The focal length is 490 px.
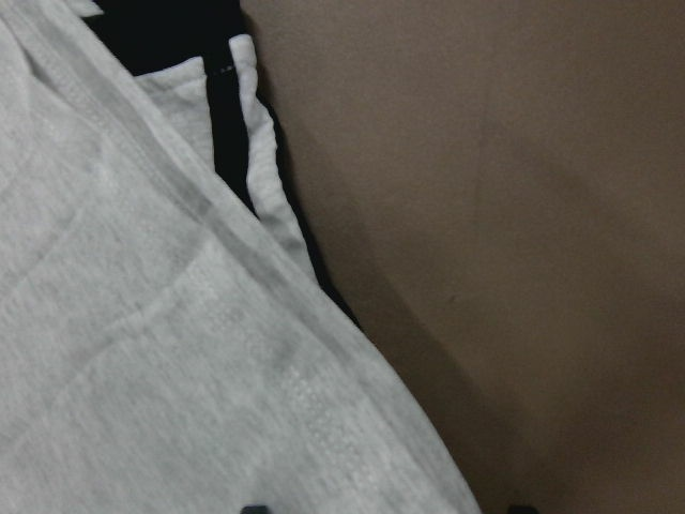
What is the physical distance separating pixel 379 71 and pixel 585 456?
12.9cm

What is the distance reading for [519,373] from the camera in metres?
0.144

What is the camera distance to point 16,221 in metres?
0.168

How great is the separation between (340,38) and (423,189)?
0.180ft

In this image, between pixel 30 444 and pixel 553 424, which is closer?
pixel 553 424

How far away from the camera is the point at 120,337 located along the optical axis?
15.9 centimetres

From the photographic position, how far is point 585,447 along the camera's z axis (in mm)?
141

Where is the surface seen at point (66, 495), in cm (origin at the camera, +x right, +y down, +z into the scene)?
(-9.1, 7.9, 16.1)

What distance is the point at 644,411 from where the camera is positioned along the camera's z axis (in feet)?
0.454

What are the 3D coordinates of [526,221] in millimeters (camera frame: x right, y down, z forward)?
(54, -10, 146)

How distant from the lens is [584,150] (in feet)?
0.471

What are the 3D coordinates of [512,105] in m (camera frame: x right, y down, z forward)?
(0.050, -0.045, 0.147)

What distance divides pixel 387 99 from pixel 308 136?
0.090 feet

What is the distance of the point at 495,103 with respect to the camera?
0.486 ft

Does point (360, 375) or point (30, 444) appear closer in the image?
point (360, 375)

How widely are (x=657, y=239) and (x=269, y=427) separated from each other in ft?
0.406

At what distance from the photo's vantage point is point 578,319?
0.142 metres

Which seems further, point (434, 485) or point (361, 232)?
point (361, 232)

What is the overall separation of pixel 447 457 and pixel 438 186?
77mm

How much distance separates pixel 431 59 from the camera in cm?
15.2

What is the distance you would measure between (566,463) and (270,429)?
0.086m
